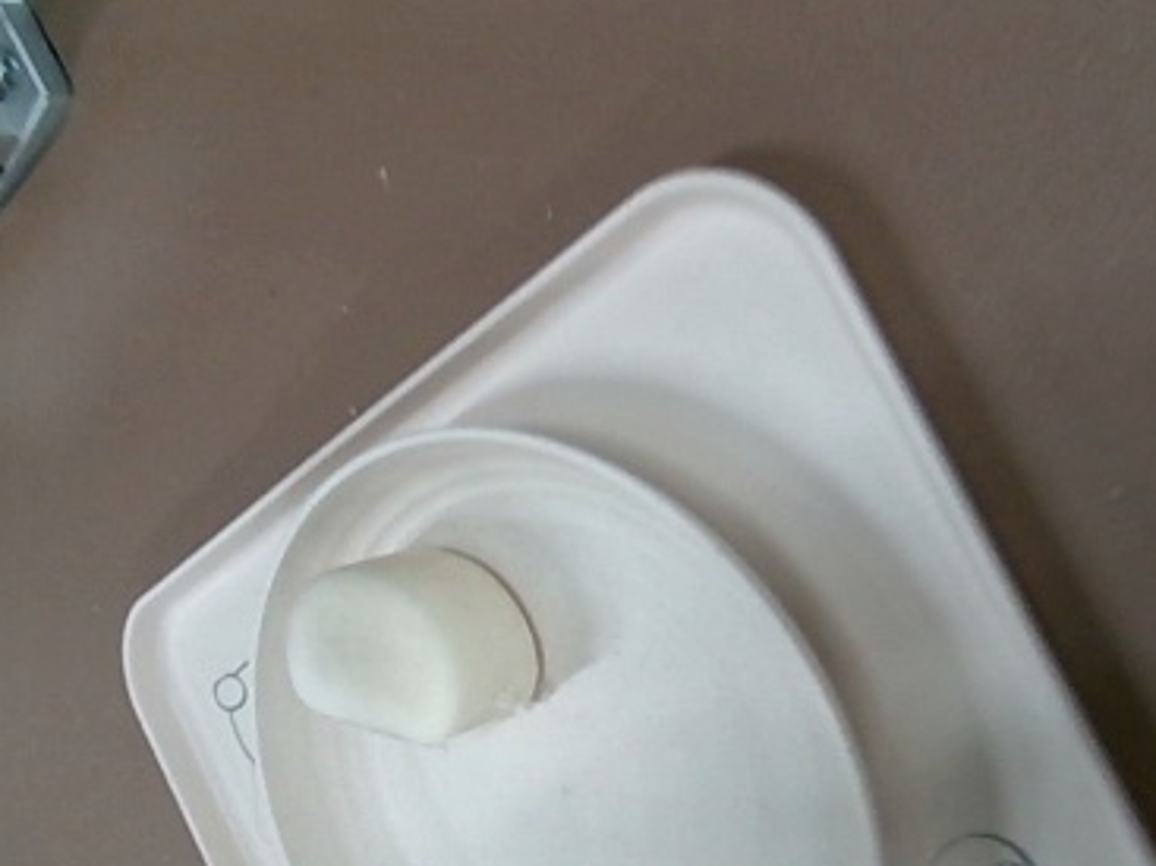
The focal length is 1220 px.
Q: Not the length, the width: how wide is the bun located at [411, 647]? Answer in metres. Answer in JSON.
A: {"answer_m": 0.063}
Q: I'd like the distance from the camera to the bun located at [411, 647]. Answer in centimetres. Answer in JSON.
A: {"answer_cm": 29.4}
